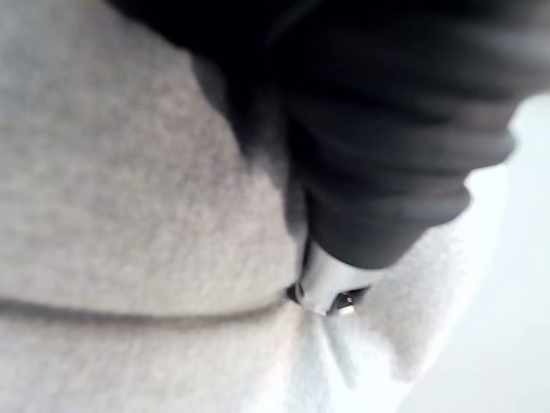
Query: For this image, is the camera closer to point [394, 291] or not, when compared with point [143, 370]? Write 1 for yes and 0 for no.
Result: 0
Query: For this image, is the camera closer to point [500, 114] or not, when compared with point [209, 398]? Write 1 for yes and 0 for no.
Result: 1
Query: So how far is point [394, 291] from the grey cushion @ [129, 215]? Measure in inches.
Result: 3.5 inches
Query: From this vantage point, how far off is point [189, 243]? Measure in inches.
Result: 2.4 inches
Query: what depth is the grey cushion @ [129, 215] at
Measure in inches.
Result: 2.2 inches
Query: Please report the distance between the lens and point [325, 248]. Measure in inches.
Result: 2.9 inches
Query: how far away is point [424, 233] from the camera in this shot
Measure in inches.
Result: 2.7 inches
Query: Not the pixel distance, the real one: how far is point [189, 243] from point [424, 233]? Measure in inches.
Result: 2.3 inches
